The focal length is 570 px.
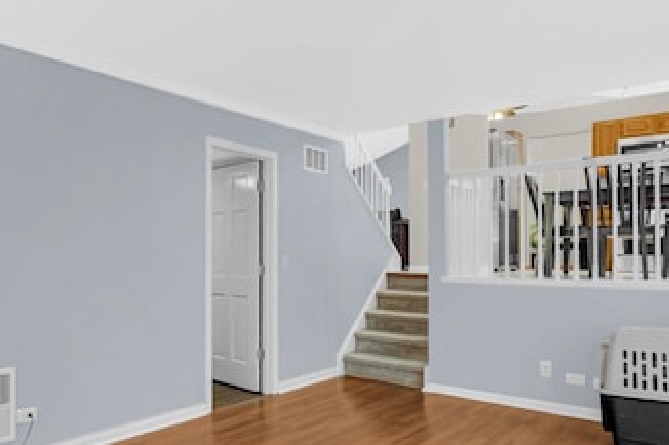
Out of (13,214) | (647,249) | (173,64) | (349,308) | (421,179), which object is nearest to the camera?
(13,214)

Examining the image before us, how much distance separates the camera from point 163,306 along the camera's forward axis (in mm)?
3800

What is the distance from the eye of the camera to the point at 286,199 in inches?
202

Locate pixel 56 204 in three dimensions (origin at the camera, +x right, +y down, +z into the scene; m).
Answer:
(-1.63, -0.12, 3.10)

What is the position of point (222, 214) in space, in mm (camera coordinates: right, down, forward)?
(-1059, -75, 5200)

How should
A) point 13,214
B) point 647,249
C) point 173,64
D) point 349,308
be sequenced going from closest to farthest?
point 13,214
point 173,64
point 647,249
point 349,308

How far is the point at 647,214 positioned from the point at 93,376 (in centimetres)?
383

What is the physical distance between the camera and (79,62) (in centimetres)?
329

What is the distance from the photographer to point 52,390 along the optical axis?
2.99 metres

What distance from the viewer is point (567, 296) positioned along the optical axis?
4673 mm

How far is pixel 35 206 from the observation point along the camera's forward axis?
9.78ft

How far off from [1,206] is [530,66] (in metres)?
3.39

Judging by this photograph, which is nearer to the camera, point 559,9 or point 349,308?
point 559,9

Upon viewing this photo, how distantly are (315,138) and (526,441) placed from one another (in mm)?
3136

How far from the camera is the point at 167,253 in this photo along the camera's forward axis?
3.86 meters

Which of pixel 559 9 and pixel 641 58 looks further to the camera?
pixel 641 58

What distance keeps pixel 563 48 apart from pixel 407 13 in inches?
46.3

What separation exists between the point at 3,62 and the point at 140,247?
1394 millimetres

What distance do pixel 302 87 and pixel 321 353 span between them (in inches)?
100.0

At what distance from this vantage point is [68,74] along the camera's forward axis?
3.25 meters

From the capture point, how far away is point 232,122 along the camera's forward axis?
4.56 meters

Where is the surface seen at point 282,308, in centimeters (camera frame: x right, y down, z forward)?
(-49, 77, 499)

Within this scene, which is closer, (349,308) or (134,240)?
(134,240)
